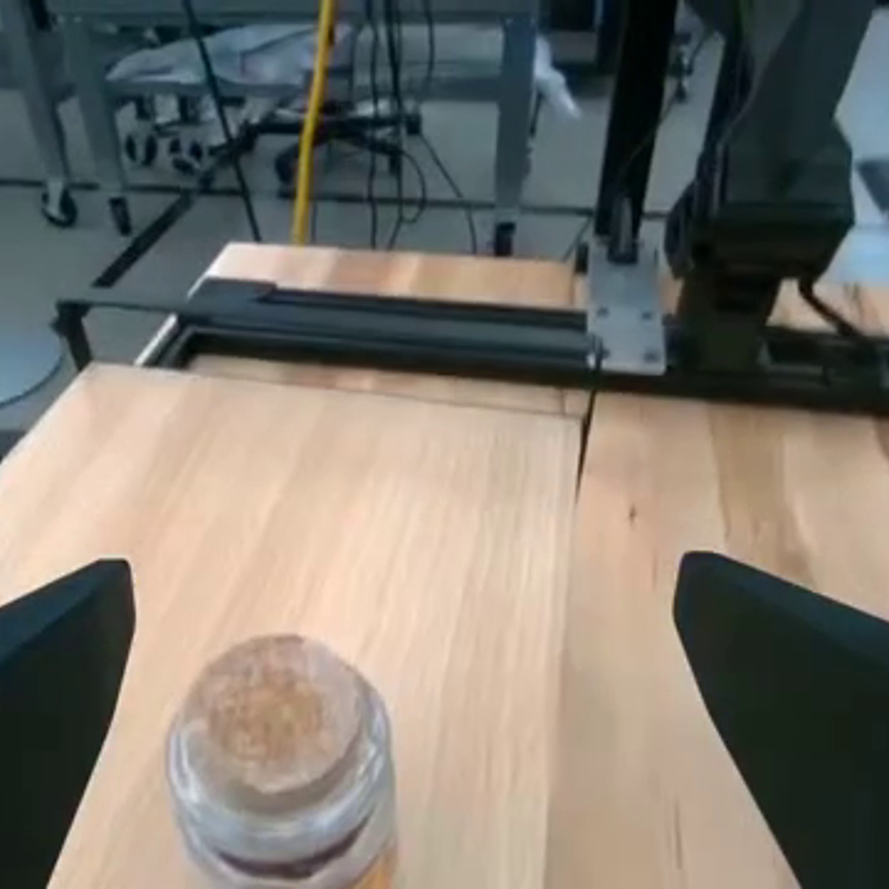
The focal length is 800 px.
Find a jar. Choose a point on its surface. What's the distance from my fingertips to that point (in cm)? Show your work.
Where the fingertips would meet: pixel (419, 592), depth ~ 11.0 cm
Jar: pixel (277, 756), depth ~ 12.6 cm
Ahead = object depth - fingertip depth = 12.6 - 11.0 = 1.6 cm
Right of the fingertips ~ -2.1 cm
Down from the fingertips ~ 2.9 cm
Distance = sqrt(ahead**2 + right**2 + down**2) = sqrt(1.6**2 + (-2.1)**2 + 2.9**2) = 3.9 cm
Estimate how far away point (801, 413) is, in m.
0.510
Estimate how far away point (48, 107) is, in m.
2.376
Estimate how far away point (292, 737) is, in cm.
12.8
